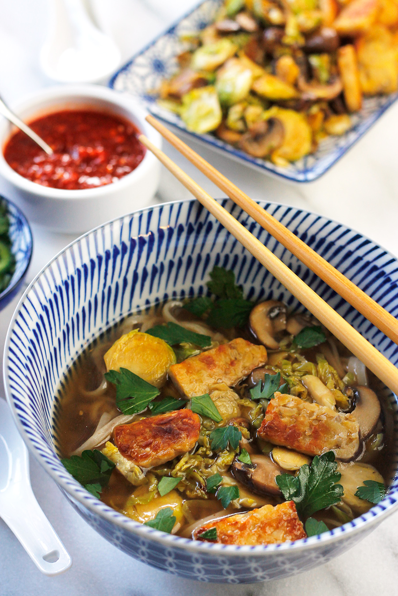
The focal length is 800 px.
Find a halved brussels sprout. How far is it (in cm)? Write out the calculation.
Location: (141, 356)
Endpoints: (109, 348), (175, 364)
Size in the image = √((175 − 109)² + (364 − 348)²) = 68 px
Real size ≈ 3.0 cm
Depth = focal length × real size / size in the image = 800 × 3.0 / 68 = 35.3 cm
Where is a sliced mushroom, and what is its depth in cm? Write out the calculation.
Location: (365, 410)
Endpoints: (365, 386), (367, 437)
Size in the image = √((367 − 365)² + (437 − 386)²) = 51 px
Real size ≈ 2.2 cm
Depth = focal length × real size / size in the image = 800 × 2.2 / 51 = 34.5 cm
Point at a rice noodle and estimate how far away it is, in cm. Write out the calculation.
Location: (103, 432)
Endpoints: (71, 454), (136, 414)
Size in the image = √((136 − 71)² + (454 − 414)²) = 76 px
Real size ≈ 3.3 cm
Depth = focal length × real size / size in the image = 800 × 3.3 / 76 = 34.7 cm
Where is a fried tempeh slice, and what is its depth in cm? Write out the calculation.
Location: (258, 527)
Endpoints: (194, 533), (300, 522)
Size in the image = √((300 − 194)² + (533 − 522)²) = 107 px
Real size ≈ 4.0 cm
Depth = focal length × real size / size in the image = 800 × 4.0 / 107 = 29.9 cm
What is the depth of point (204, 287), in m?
0.392
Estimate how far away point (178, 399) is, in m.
0.350
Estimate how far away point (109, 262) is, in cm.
35.7
